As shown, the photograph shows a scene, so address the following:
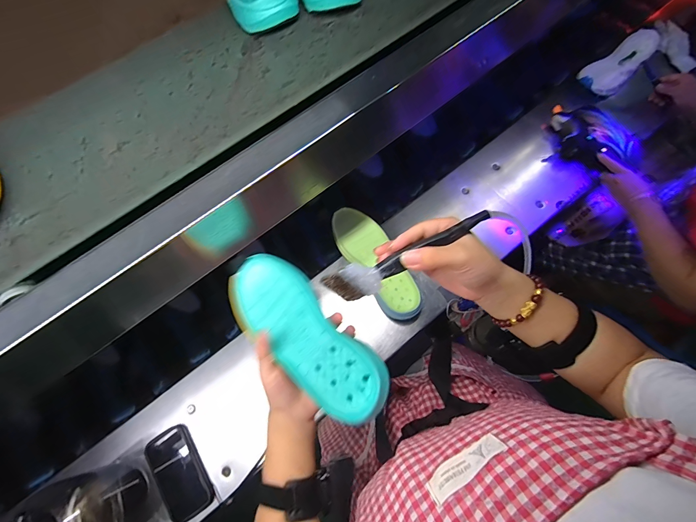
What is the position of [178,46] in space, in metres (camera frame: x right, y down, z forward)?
(-0.209, -0.265, 0.396)

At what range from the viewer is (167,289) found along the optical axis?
713 millimetres

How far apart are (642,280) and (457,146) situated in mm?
542

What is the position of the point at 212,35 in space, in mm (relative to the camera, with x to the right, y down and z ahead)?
(-169, -279, 399)

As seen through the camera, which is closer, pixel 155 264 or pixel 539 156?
pixel 155 264

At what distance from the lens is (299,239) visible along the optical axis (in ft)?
2.771

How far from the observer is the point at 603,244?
32.02 inches

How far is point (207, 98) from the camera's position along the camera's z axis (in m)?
0.370

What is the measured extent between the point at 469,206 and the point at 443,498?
0.650 metres

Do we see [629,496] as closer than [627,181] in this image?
Yes

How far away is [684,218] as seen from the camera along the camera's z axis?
61.4cm

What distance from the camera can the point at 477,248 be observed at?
0.301 meters

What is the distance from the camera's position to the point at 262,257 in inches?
15.22

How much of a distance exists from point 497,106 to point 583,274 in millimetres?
509

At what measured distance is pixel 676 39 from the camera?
855 millimetres

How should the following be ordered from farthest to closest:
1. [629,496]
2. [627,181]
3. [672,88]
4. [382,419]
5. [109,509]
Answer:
1. [672,88]
2. [627,181]
3. [109,509]
4. [382,419]
5. [629,496]

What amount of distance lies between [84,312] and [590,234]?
1201 mm

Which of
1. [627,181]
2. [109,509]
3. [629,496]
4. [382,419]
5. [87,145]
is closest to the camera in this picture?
[629,496]

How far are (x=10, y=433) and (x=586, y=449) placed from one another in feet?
3.360

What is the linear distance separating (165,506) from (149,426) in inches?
5.65

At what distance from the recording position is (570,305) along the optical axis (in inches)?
12.80

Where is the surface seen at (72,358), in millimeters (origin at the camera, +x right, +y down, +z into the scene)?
(-576, 204, 671)
